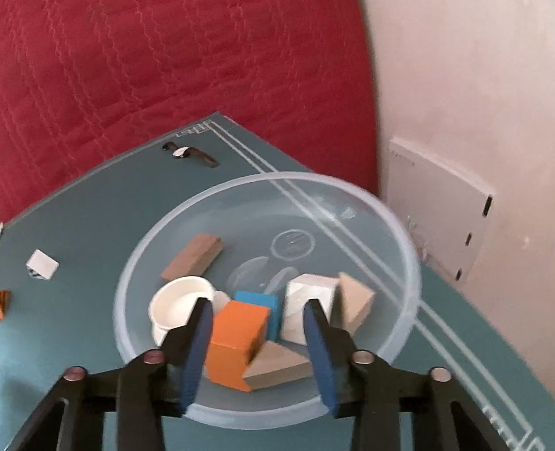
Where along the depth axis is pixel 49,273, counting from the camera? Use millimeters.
259
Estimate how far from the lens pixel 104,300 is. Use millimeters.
221
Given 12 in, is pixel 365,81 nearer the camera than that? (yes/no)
no
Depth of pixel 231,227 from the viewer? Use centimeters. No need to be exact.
27
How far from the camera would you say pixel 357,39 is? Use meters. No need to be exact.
0.63
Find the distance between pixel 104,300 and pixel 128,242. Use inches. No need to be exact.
3
